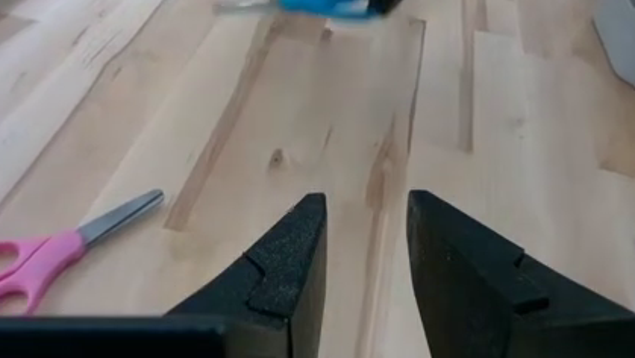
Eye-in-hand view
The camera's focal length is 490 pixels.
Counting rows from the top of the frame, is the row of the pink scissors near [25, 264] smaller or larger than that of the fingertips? Larger.
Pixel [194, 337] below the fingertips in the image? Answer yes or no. Yes.
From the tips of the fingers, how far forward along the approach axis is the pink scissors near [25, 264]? Approx. 0.112 m.
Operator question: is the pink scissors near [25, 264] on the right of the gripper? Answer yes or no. No.
